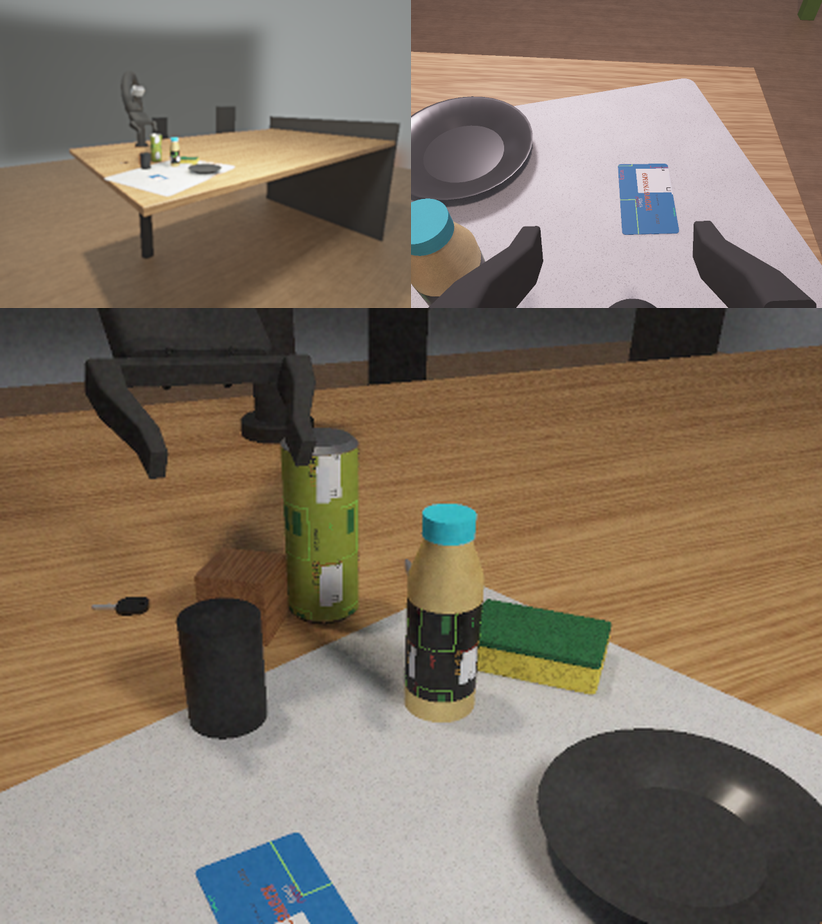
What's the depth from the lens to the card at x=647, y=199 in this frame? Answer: 39.6 cm
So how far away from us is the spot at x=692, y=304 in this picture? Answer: 32.8 cm
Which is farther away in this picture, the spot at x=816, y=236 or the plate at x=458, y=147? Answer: The spot at x=816, y=236
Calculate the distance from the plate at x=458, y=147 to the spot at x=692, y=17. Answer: 203.5 cm
